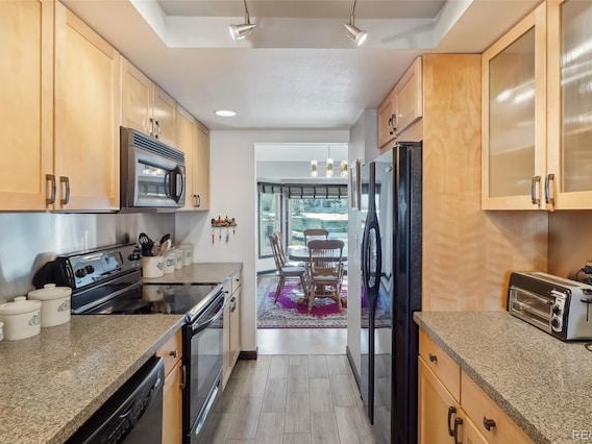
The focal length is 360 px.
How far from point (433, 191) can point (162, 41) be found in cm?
142

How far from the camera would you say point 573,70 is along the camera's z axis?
1.16 metres

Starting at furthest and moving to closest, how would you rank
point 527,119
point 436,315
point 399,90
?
1. point 399,90
2. point 436,315
3. point 527,119

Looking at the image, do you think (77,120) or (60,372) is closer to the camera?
(60,372)

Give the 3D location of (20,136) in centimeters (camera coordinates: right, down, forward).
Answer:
(-86, -27, 114)

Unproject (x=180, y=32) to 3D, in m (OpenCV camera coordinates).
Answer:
(-0.52, -0.86, 1.63)

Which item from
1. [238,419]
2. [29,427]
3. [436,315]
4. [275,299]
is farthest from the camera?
[275,299]

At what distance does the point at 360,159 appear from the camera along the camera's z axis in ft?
9.46

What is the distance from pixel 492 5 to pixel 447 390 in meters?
1.45

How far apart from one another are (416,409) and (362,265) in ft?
2.82

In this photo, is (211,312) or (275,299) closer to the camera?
(211,312)

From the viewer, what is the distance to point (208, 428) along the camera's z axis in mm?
2020

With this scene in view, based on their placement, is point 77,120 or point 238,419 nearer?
point 77,120

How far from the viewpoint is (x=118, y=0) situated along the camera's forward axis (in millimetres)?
1295

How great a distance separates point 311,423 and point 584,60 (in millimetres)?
2350

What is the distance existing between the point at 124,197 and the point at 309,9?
121 centimetres

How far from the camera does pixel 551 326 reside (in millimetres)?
1339

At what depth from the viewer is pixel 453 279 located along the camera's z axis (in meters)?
1.72

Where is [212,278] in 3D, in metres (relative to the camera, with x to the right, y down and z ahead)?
(-0.59, 0.40, 2.54)

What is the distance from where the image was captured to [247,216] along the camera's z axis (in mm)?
3365

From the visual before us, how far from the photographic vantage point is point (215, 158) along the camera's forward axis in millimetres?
3374

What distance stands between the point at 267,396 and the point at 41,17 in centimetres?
256

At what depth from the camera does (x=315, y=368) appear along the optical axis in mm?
3156
